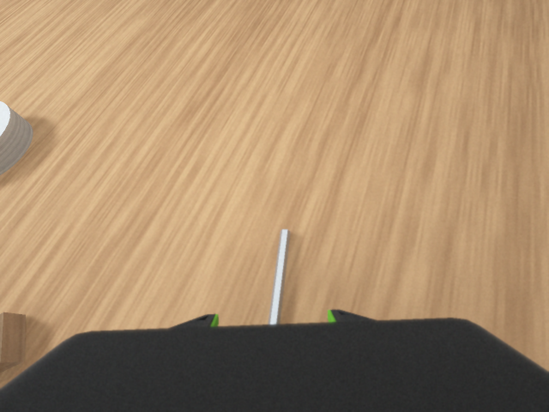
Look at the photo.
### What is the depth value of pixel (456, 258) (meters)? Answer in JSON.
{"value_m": 0.137}

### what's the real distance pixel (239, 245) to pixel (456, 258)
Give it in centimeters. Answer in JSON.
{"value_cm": 11.1}

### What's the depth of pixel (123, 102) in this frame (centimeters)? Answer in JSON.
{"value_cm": 22.4}

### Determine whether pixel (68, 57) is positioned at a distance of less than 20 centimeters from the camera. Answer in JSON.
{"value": false}

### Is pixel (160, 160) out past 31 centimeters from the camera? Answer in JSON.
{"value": false}

